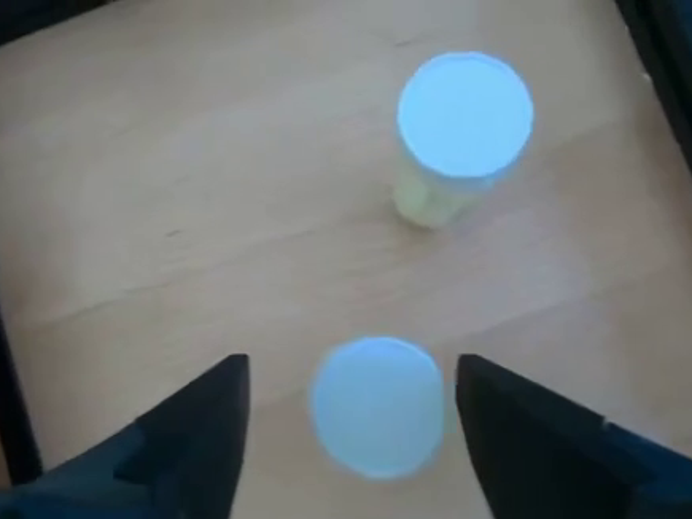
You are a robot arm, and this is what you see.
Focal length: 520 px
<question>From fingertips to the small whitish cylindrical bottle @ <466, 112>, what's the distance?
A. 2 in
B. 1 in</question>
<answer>A.</answer>
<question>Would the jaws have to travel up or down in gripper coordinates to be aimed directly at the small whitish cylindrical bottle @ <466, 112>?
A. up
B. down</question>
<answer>A.</answer>
